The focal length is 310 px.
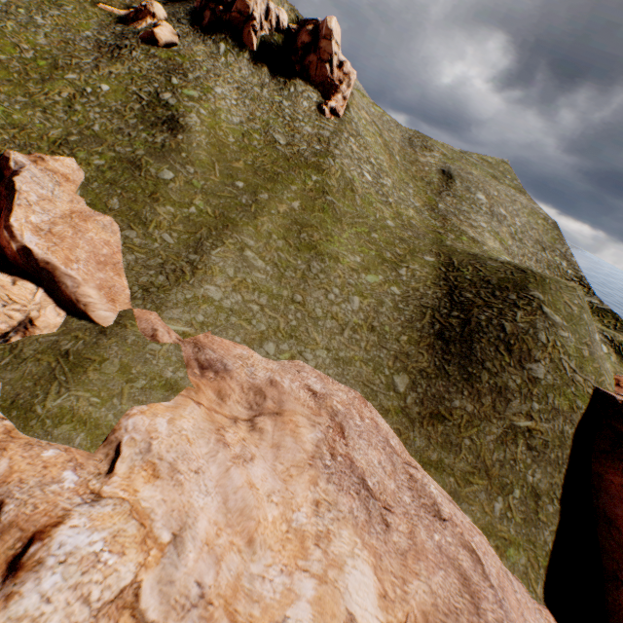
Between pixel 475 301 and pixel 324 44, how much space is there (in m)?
40.0

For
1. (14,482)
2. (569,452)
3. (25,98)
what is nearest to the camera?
(14,482)

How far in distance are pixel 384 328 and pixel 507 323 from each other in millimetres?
10079

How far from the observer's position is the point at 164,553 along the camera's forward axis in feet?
40.2

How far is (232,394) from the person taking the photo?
18.6m

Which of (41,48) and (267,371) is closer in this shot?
(267,371)

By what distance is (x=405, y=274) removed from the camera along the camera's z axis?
1214 inches

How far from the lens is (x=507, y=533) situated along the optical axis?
19.9 meters

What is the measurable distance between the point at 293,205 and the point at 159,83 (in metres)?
21.6

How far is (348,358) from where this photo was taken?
23.7 meters

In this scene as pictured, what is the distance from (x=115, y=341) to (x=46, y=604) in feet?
38.0

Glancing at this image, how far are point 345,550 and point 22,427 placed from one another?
1595 centimetres

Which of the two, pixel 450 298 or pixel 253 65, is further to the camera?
pixel 253 65

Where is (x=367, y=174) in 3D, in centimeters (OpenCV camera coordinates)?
(731, -1785, 4066)

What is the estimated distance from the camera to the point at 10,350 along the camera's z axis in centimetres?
1686

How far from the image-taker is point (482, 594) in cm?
1541

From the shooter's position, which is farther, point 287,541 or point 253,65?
point 253,65

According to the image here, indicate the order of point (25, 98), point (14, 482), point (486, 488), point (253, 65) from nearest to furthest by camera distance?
1. point (14, 482)
2. point (486, 488)
3. point (25, 98)
4. point (253, 65)

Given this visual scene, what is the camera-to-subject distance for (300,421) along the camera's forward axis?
723 inches

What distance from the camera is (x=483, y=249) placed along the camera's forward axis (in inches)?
1521

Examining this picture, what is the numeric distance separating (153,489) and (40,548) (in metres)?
3.87

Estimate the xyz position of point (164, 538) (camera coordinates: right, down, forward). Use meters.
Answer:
(-5.93, 9.20, 12.60)

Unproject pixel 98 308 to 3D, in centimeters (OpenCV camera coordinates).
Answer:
(-1287, -21, 1884)
